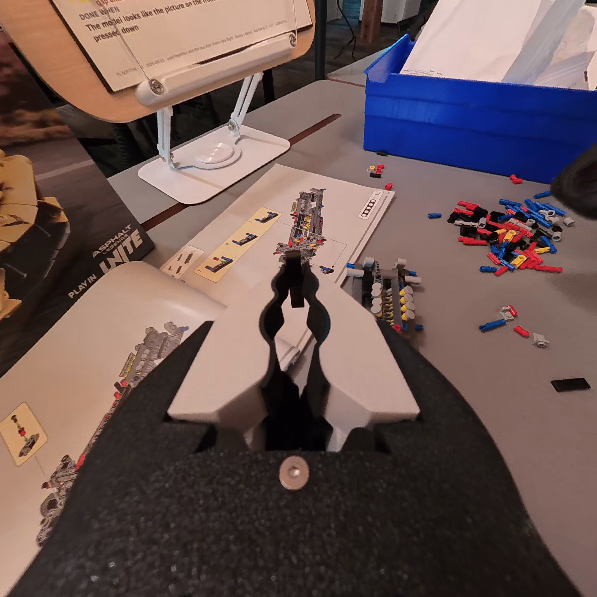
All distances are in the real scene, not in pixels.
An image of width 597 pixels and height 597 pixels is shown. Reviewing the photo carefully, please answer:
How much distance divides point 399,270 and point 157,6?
0.341 meters

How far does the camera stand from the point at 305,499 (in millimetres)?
46

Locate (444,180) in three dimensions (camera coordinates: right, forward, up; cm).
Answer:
(20.9, 35.7, 16.9)

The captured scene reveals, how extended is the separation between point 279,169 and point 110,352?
33.1cm

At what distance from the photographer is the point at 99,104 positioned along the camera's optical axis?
0.231 meters

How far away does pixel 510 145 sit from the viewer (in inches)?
12.72

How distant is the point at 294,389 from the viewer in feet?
0.673

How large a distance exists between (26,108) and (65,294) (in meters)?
0.149

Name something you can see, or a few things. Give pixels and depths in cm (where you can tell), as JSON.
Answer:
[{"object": "open instruction book", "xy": [258, 258], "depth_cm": 28.5}, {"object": "desk", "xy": [497, 398], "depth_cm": 19.3}, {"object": "half-built lego model", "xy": [386, 292]}]

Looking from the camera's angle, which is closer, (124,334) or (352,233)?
(124,334)

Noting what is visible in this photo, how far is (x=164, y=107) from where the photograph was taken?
0.874 feet

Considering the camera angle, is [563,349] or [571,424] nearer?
[571,424]

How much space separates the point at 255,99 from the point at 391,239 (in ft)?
9.268

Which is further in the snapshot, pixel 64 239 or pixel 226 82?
pixel 226 82

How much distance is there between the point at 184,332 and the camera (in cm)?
22.0

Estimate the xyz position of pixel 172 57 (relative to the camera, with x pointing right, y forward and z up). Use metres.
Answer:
(-0.126, 0.251, 0.242)

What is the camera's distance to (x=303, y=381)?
0.209m

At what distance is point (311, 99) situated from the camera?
1.827 feet
